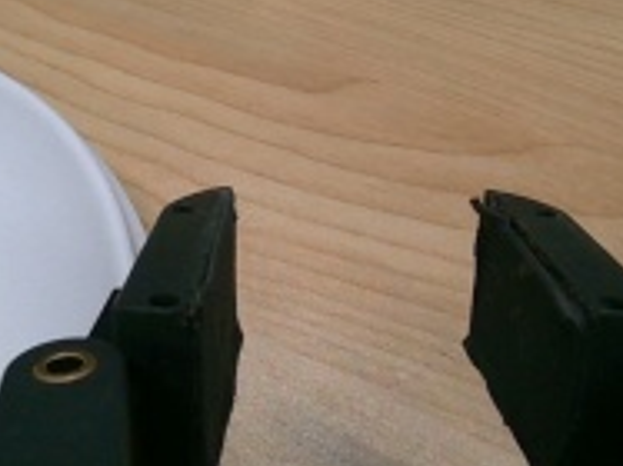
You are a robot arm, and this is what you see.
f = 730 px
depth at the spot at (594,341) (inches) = 2.8
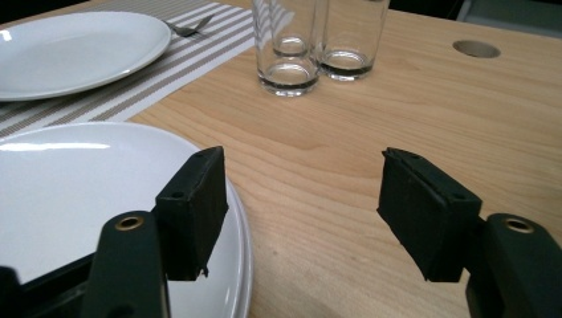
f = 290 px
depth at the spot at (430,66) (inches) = 11.8
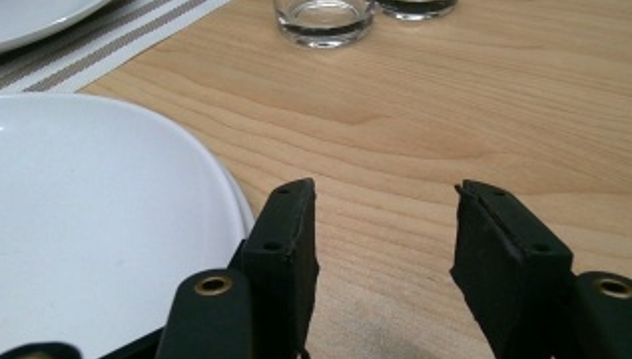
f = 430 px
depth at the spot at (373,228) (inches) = 6.0
